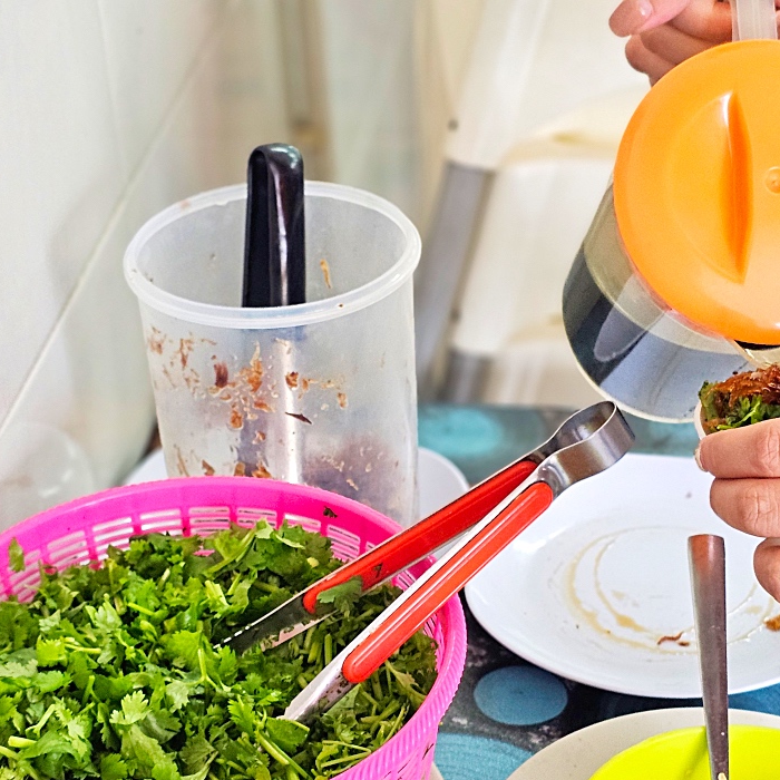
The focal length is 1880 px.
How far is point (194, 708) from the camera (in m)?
0.672
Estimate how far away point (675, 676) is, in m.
0.821
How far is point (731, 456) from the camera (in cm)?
67.9
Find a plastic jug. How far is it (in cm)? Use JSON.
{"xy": [284, 353], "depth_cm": 80.6}
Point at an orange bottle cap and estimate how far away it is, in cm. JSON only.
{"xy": [769, 193], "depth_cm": 69.6}
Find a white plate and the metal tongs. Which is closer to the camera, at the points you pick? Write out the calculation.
White plate: pixel (631, 588), depth: about 88.8 cm
Metal tongs: pixel (457, 567), depth: about 68.7 cm
Comparison: 68.7 < 88.8
Closer: metal tongs
